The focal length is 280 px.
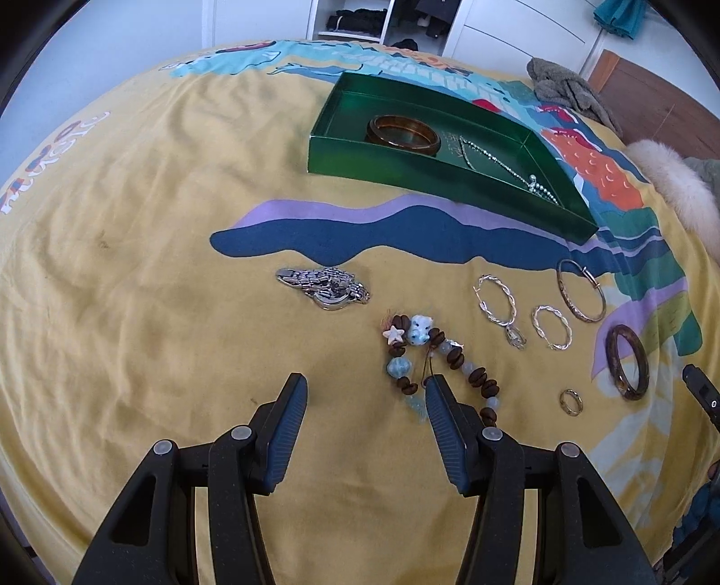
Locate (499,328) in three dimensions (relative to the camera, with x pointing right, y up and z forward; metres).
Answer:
(0.087, -0.014, 0.166)

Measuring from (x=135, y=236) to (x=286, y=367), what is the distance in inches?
6.21

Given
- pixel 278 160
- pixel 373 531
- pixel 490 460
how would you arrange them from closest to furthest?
pixel 490 460
pixel 373 531
pixel 278 160

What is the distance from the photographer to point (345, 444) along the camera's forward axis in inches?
4.75

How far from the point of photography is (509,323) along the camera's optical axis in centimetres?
17.0

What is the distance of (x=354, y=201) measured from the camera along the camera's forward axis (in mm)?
191

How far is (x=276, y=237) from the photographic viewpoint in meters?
0.167

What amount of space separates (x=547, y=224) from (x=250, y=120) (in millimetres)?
327

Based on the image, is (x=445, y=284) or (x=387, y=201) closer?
(x=445, y=284)

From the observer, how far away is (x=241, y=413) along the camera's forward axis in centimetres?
11.8

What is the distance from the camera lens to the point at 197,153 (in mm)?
197

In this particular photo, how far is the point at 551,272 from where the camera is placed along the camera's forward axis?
207 mm

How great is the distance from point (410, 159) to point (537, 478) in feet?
0.674

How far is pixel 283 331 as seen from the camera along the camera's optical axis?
14.2cm

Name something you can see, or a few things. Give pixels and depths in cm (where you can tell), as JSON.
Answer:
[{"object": "beaded bracelet", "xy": [432, 360]}, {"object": "small ring", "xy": [570, 402]}, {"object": "crystal chain", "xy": [504, 164]}, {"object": "green tray", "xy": [342, 155], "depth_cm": 18.5}, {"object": "yellow patterned bedcover", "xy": [135, 270], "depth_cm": 13.8}, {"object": "amber bangle", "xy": [404, 135]}]

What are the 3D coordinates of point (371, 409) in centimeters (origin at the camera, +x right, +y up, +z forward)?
(0.2, -5.1, 13.1)

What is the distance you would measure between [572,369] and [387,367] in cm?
14.2

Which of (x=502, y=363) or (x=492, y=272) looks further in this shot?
(x=492, y=272)
